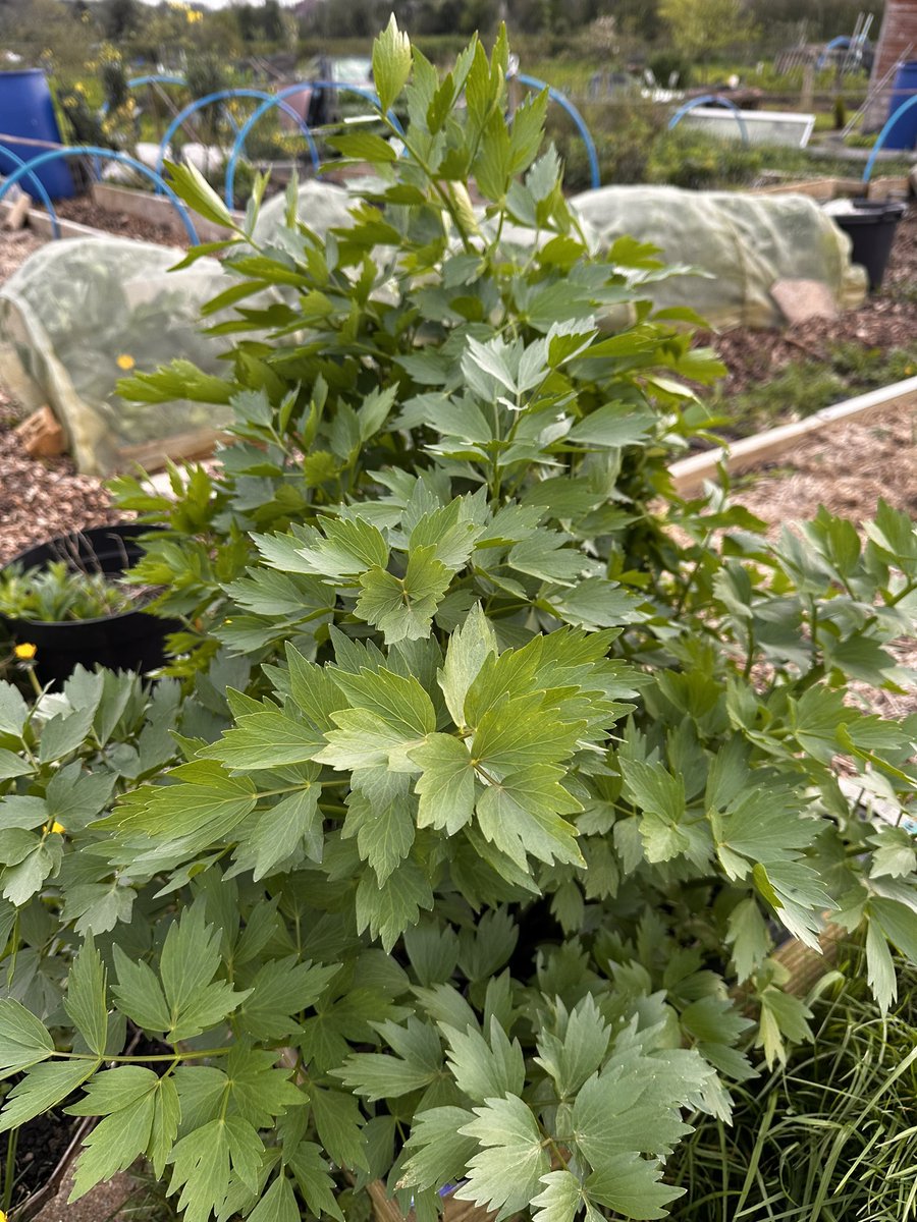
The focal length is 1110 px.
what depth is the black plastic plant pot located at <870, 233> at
356.7 cm
